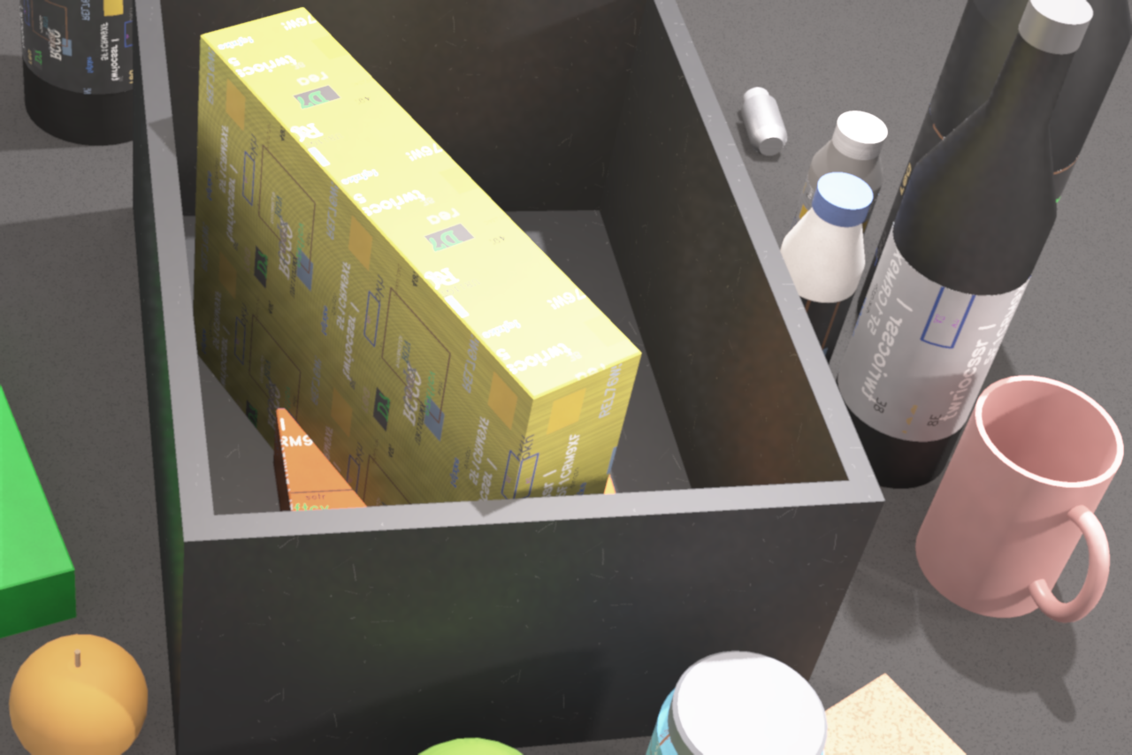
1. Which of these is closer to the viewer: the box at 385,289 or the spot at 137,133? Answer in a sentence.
The nearer one is the box at 385,289.
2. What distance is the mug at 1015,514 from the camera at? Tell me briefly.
About 0.958 metres.
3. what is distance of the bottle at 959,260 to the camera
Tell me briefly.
0.950 metres or so.
